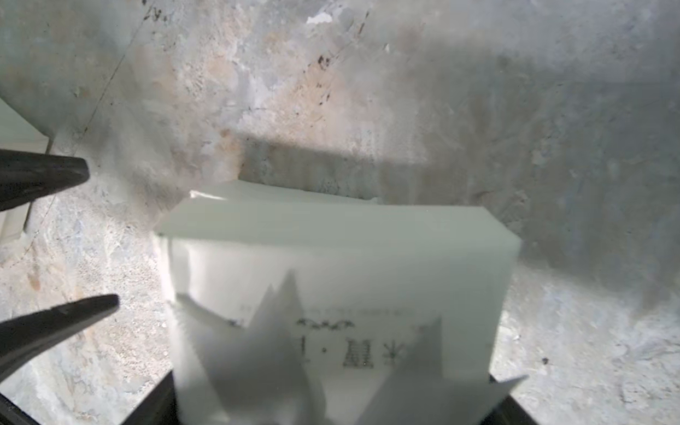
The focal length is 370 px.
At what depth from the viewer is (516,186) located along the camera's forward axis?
14.5 cm

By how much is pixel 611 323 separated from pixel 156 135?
213mm

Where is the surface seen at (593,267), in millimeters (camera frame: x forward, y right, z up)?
(144, 93, -18)

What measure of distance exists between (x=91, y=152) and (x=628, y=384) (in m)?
0.267

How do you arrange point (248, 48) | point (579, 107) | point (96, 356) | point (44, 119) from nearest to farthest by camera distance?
point (579, 107) → point (248, 48) → point (44, 119) → point (96, 356)

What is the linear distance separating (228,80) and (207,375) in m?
0.131

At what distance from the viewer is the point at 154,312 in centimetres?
20.5

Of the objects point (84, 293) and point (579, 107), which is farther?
point (84, 293)

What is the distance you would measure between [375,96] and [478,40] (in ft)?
0.140

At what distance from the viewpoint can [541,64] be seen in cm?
13.5

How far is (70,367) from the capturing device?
0.762 feet

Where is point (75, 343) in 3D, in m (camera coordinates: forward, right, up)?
(0.227, -0.165, -0.075)

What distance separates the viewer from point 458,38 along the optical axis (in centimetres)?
14.0

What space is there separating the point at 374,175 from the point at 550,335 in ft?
0.292

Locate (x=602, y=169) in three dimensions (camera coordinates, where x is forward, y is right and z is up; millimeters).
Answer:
(137, 93, 15)

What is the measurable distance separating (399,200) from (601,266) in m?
0.075

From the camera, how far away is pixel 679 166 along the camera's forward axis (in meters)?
0.131

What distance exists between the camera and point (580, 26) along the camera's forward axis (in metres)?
0.129

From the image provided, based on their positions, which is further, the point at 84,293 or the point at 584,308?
the point at 84,293

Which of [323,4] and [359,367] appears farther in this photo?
[323,4]

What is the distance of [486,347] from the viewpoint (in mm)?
75

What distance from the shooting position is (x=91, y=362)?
0.744 ft

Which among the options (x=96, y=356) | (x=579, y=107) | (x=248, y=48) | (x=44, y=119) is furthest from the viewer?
(x=96, y=356)
